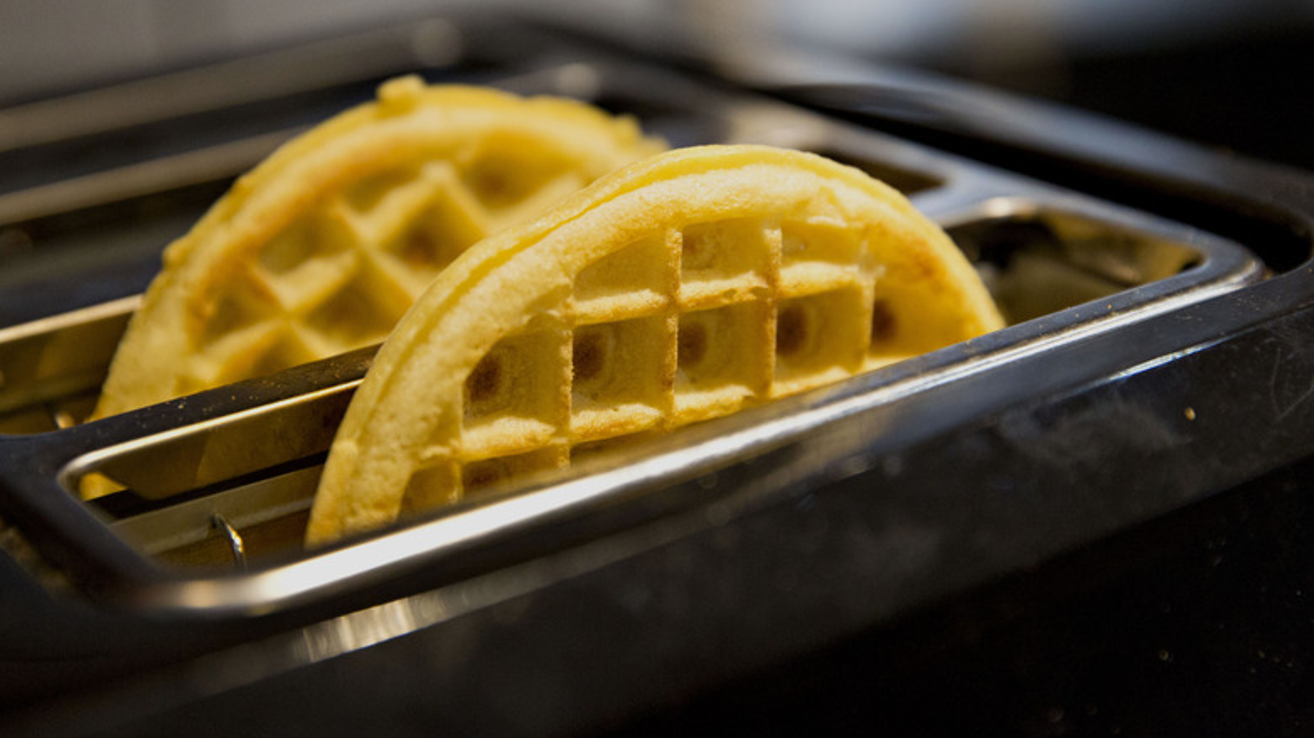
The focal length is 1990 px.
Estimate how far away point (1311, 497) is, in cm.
27.7
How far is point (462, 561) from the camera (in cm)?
23.1
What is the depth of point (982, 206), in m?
0.348
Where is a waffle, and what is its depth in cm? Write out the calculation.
Position in the image: (640, 324)
Opposite edges: (337, 435), (929, 223)
Size in pixels = √((929 − 337)² + (435 − 223)²) = 629 px
Physical size ≈ 8.7 cm
Depth = focal length × physical size ÷ size in pixels = 1990 × 8.7 ÷ 629 = 27.5 cm
